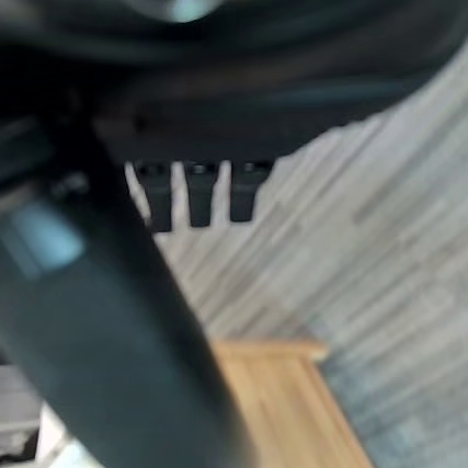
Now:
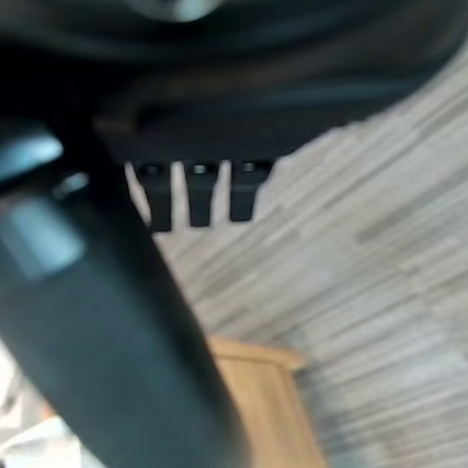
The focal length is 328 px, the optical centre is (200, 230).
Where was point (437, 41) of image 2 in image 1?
on the gripper
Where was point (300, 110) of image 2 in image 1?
on the gripper
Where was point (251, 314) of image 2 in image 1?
[272, 311]
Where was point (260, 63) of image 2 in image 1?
on the gripper
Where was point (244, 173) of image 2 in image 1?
on the gripper
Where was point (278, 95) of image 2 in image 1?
on the gripper
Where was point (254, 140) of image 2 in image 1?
on the gripper
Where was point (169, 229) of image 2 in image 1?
on the gripper
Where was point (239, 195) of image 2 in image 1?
on the gripper
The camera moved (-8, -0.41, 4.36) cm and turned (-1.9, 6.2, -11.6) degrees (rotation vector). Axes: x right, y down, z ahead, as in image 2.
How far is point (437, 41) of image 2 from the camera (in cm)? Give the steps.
Match in image 1: it moves with the camera, so can't triangulate
Depth ≈ 5.3 cm
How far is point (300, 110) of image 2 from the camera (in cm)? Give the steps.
Match in image 1: it moves with the camera, so can't triangulate
Depth ≈ 6.0 cm
